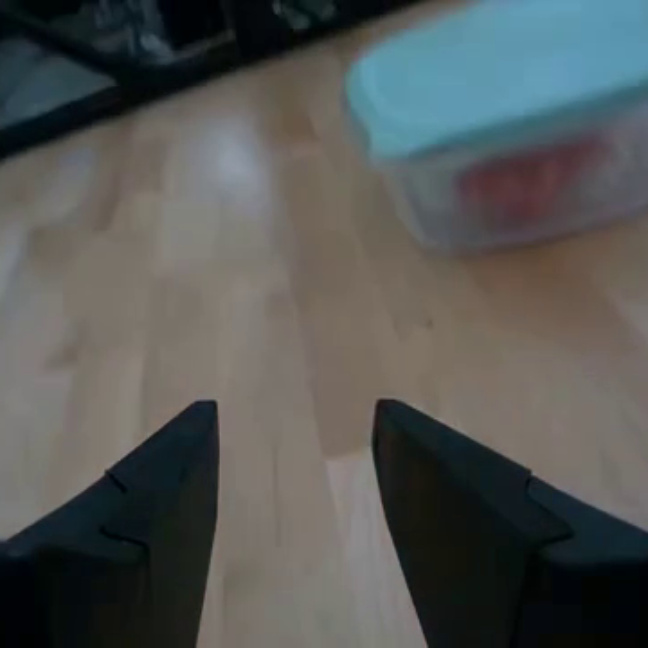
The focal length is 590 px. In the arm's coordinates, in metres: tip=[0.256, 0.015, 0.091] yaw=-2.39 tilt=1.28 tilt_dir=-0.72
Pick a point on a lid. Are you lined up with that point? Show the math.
Lid: at (517, 69)
Spot straight below the gripper: below the image
Offset right in the image ≈ 0.112 m
Offset up in the image ≈ 0.199 m
Image right, in the arm's axes = (cos(yaw), sin(yaw)) = (cos(-2.39), sin(-2.39)) = (-0.731, -0.683)
Image up, in the arm's axes = (-sin(yaw), cos(yaw)) = (0.683, -0.731)
Move = offset right × image right + offset up × image up = 0.112 × (-0.731, -0.683) + 0.199 × (0.683, -0.731) = (0.054, -0.222) m
Target = tip + move = (0.256, 0.015) + (0.054, -0.222) = (0.310, -0.207) m
Length of the move = √(0.054² + (-0.222)²) = 0.228 m
Lined up (within 0.02 m)? 0.228 ≥ 0.02, so no
